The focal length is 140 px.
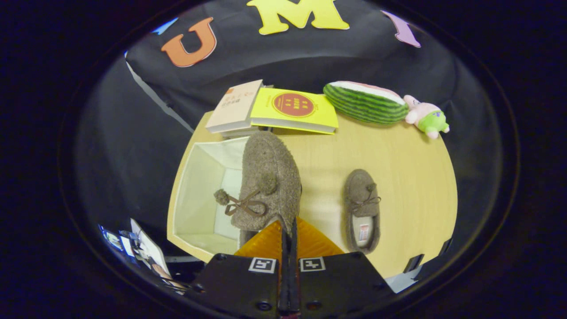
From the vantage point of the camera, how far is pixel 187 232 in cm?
23.7

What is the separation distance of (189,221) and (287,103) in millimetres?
486

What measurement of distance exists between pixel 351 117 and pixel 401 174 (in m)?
0.29

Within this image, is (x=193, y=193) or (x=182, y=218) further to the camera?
(x=193, y=193)

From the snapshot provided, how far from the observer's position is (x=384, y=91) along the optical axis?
0.31 meters

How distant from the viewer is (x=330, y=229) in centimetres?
30.0

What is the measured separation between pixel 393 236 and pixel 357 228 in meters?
0.16

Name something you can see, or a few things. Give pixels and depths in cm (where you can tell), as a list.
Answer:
- open white storage box [195, 186]: 30.8 cm
- brown fuzzy shoe [270, 181]: 14.0 cm
- watermelon-slice plush [365, 102]: 33.7 cm
- wooden table [412, 177]

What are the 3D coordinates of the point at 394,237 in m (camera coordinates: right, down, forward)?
(0.287, 0.236, 0.243)

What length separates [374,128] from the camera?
1.384ft

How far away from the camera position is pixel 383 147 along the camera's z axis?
380 millimetres

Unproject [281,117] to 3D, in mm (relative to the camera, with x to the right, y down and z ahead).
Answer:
(-17, -143, 388)

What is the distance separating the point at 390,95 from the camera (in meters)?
0.30

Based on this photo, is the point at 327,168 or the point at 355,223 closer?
the point at 355,223

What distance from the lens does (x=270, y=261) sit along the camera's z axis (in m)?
0.06

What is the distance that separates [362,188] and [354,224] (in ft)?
0.29

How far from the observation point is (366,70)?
16.59 inches

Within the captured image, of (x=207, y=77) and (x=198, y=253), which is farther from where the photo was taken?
(x=207, y=77)
